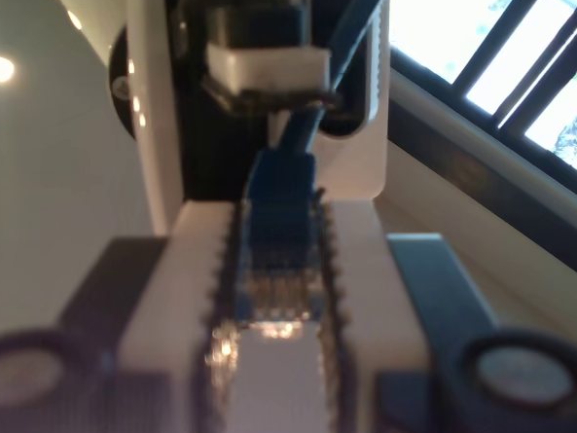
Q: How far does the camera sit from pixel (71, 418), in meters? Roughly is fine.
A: 0.06
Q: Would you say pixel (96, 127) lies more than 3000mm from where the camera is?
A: No
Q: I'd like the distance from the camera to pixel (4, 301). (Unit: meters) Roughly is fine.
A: 1.76
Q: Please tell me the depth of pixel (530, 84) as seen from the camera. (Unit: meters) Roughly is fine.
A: 2.13
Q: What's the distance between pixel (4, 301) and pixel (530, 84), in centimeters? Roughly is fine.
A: 189
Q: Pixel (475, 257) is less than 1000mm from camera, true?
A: No
